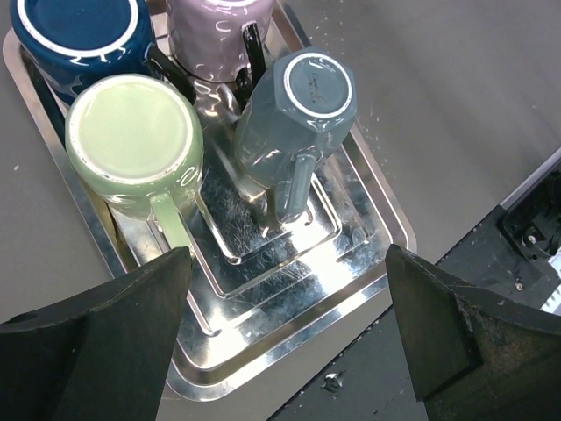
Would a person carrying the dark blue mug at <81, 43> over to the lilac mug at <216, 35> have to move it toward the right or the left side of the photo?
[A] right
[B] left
A
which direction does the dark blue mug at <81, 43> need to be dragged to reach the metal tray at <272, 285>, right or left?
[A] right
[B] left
A
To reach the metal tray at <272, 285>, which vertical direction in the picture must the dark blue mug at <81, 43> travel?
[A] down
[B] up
A
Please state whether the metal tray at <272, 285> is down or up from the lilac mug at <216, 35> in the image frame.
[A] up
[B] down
B
